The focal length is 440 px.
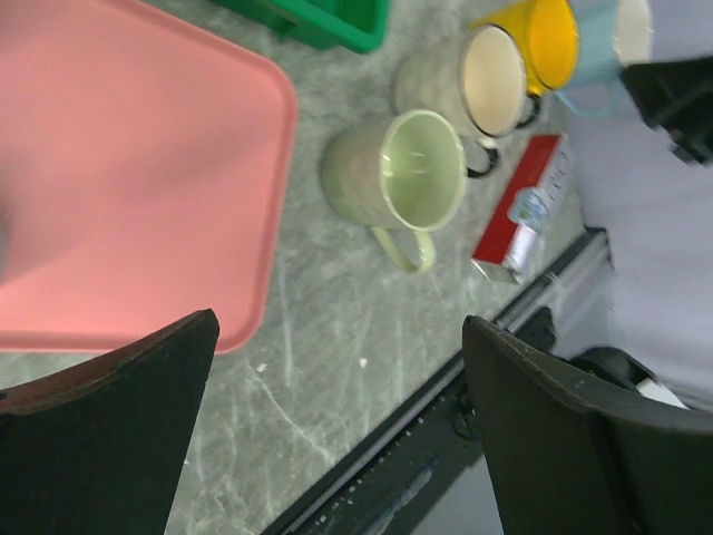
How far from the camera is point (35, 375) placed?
0.267 meters

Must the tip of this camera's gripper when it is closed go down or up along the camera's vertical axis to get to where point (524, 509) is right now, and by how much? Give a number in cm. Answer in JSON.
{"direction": "down", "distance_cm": 3.4}

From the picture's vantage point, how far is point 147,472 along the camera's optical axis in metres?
0.102

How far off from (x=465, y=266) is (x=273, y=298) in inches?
9.38

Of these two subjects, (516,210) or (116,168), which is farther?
(516,210)

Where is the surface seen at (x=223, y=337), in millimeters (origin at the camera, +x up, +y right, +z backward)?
(-51, -101, -333)

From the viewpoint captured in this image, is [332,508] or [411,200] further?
[332,508]

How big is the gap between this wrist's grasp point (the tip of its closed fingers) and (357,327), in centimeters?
26.7

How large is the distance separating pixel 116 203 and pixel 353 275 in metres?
0.203

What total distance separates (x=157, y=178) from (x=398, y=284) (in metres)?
0.241

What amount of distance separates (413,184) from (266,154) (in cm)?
12.8

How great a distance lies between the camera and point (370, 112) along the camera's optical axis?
392 millimetres

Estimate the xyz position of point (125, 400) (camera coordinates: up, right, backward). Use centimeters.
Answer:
(-2.8, -4.9, -9.2)

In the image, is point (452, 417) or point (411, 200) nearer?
point (411, 200)

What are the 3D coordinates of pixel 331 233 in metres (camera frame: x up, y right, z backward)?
(0.032, -0.021, -0.383)

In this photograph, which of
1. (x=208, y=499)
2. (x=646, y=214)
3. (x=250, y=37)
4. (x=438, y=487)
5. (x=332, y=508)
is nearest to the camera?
(x=250, y=37)

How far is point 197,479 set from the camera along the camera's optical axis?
33.9 cm

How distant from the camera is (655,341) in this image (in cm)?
72.5

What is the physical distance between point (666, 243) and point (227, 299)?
2.064 feet

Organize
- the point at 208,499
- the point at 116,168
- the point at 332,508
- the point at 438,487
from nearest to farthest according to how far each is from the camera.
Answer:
1. the point at 116,168
2. the point at 208,499
3. the point at 332,508
4. the point at 438,487

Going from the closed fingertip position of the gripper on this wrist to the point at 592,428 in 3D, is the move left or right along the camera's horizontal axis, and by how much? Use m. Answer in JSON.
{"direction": "right", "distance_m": 0.043}

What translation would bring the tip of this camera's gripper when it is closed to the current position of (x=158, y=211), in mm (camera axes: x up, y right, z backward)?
(58, -128, -147)

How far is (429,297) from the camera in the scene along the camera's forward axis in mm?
468

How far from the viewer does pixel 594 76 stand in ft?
1.504

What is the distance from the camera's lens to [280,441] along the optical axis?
37.9 centimetres

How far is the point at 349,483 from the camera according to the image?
0.437 metres

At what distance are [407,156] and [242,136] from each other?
14.1cm
